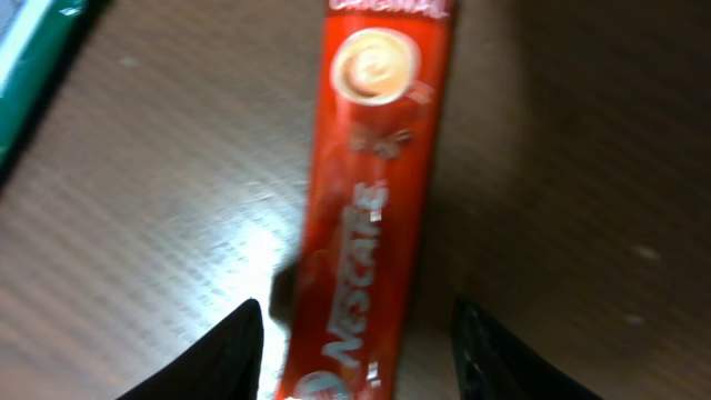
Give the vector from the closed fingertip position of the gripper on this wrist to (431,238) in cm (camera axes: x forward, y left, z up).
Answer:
(0.0, -2.1, 2.4)

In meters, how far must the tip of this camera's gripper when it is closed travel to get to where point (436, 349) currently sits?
0.025

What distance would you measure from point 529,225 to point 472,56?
0.147 feet

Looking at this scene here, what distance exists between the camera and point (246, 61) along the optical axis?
0.095 m

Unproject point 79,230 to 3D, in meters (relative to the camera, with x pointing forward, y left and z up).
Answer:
(0.107, 0.082, -0.010)

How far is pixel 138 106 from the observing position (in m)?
0.100

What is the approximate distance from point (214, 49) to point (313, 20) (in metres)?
0.028

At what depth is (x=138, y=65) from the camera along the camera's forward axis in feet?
0.323

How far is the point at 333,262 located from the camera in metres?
0.087

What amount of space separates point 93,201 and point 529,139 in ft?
0.402

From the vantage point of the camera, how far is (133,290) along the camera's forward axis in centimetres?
10.8

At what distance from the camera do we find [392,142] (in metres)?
0.082

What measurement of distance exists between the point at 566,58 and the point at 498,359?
7.1cm

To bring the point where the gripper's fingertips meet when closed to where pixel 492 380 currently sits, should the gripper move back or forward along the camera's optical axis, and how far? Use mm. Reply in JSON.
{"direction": "back", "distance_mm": 28}

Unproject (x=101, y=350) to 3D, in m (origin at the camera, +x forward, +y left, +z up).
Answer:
(0.112, 0.079, -0.048)

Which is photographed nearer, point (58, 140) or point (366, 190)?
point (366, 190)

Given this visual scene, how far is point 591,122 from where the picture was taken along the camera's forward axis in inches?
3.42

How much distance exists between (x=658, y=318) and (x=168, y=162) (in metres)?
0.137

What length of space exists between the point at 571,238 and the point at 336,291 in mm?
61

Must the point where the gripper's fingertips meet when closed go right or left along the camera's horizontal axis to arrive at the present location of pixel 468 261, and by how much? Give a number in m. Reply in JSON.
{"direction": "right", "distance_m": 0.031}

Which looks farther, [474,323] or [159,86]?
[159,86]

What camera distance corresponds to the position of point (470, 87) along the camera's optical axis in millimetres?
89

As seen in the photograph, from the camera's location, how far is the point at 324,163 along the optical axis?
8.6 cm

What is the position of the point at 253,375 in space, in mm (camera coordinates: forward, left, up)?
(95, 26, -47)
